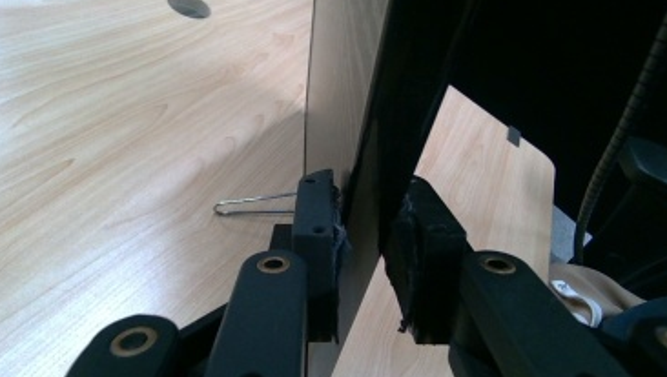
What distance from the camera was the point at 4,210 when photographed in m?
0.237

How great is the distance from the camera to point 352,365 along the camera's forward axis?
0.276 metres

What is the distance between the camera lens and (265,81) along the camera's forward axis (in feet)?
1.419

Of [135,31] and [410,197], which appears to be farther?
[135,31]

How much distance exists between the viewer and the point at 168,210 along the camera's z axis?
0.942 ft

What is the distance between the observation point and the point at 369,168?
0.082 m

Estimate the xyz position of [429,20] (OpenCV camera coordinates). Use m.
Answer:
(0.015, -0.026, 0.061)

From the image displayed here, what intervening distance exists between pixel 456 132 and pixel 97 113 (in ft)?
1.410

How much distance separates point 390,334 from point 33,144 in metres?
0.298

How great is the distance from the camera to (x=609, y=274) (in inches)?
22.85

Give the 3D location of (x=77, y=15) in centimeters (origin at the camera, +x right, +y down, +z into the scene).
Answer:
(-24.6, -16.6, 37.0)

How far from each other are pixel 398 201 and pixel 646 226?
577 millimetres

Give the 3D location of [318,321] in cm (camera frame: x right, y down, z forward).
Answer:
(-0.3, 2.8, 8.1)

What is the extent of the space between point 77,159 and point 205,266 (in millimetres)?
123

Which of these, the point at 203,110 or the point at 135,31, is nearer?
the point at 203,110

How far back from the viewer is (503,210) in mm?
482

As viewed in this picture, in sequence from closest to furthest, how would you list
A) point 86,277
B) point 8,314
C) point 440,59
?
point 440,59
point 8,314
point 86,277

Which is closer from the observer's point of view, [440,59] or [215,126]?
[440,59]

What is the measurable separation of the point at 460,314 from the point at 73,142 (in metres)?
0.307

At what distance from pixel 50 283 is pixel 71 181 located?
7.6 cm

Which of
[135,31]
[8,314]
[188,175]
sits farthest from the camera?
[135,31]

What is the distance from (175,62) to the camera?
38.9cm

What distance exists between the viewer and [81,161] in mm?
280
